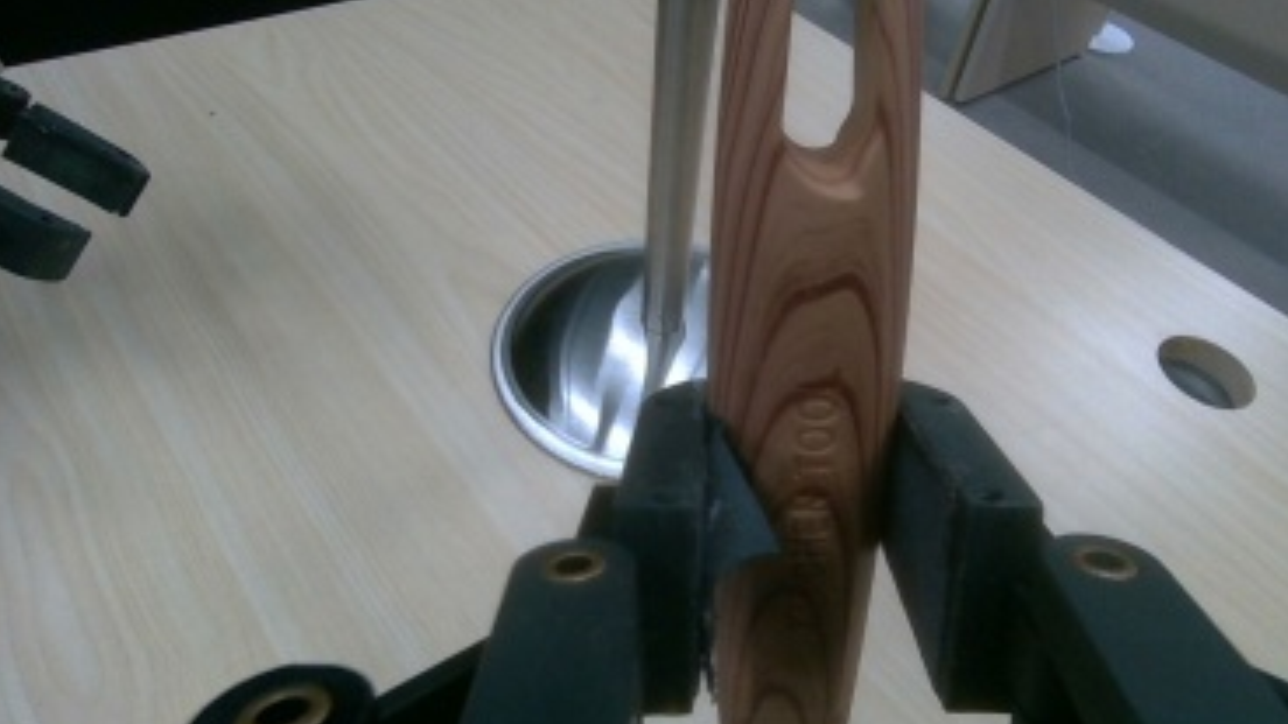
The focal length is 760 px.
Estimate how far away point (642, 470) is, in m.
0.08
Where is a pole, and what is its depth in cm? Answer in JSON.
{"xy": [680, 131], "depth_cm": 27.6}
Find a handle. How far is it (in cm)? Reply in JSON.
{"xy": [820, 236], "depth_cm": 8.3}
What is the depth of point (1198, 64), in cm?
208.9
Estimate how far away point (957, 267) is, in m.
0.41
